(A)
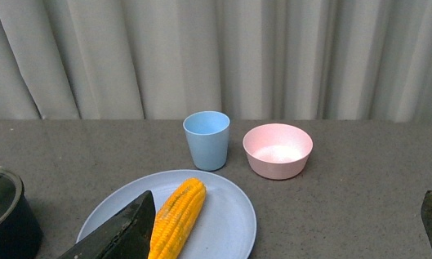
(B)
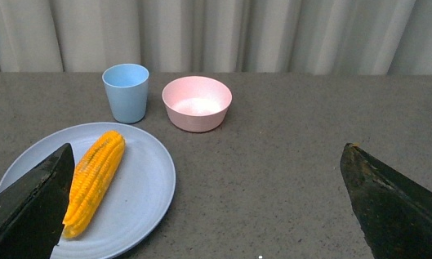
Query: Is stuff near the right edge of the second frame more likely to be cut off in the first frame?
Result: yes
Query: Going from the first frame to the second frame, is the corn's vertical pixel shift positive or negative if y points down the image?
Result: negative
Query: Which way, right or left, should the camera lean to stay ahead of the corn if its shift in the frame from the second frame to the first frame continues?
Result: right
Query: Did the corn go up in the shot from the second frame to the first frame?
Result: no
